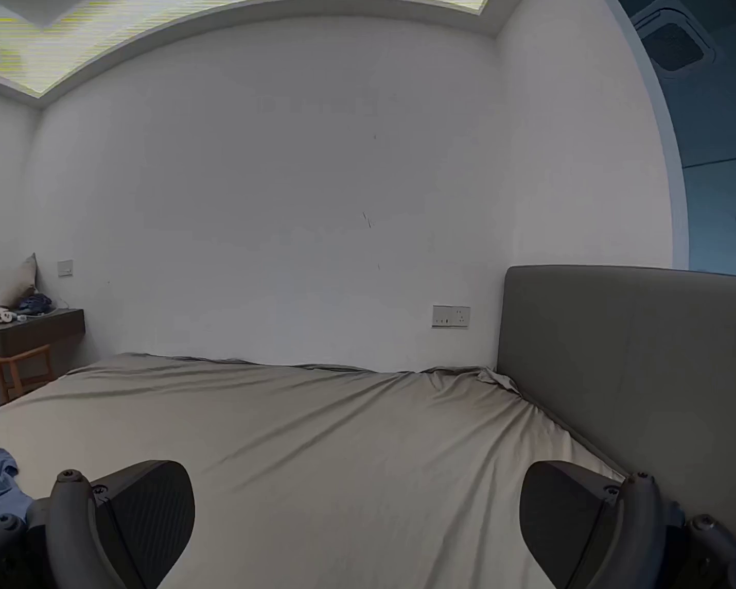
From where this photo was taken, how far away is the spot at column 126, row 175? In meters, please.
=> Approx. 1.126 meters.
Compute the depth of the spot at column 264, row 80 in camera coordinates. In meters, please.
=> Approx. 1.139 meters.
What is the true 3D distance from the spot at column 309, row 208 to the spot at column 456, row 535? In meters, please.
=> Approx. 1.216 meters.
